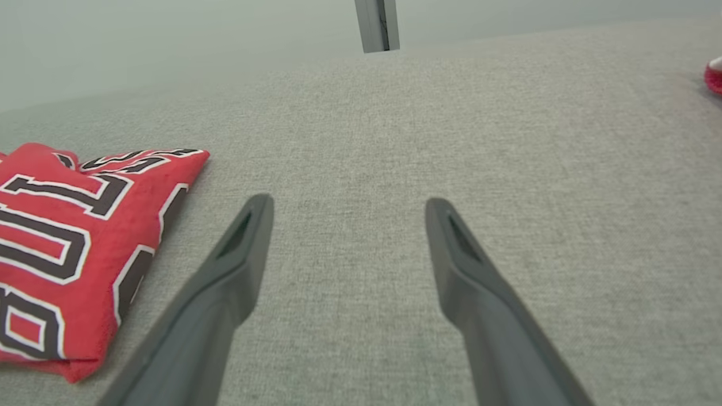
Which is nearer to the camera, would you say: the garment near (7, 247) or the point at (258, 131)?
garment near (7, 247)
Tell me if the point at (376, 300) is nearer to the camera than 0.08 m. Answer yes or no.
No
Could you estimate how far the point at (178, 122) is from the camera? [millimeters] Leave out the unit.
315
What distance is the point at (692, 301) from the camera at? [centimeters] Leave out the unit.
13.9
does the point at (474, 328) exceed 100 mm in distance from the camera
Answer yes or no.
No
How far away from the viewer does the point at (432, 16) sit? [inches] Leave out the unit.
24.0
